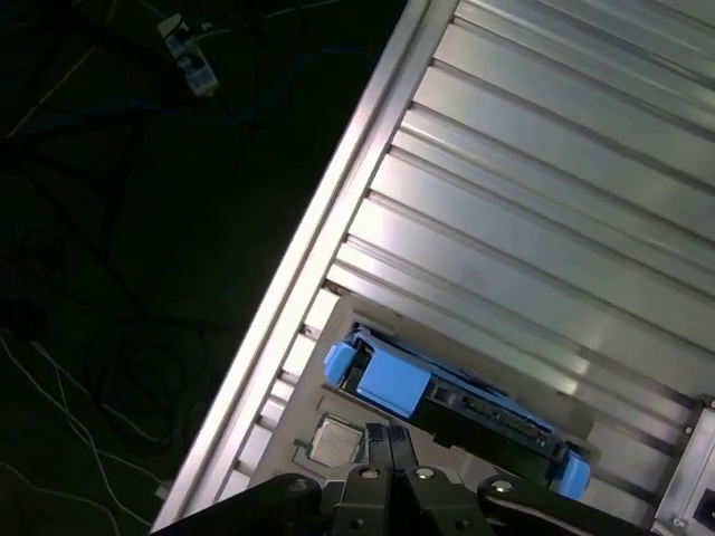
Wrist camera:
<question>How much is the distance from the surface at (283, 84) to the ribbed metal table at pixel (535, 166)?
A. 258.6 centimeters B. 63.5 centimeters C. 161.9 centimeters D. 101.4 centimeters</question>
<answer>D</answer>
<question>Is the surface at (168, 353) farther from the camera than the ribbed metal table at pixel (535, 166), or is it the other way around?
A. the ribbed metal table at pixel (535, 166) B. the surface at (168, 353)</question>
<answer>B</answer>
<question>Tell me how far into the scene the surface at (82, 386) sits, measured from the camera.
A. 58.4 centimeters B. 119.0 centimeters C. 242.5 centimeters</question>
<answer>B</answer>
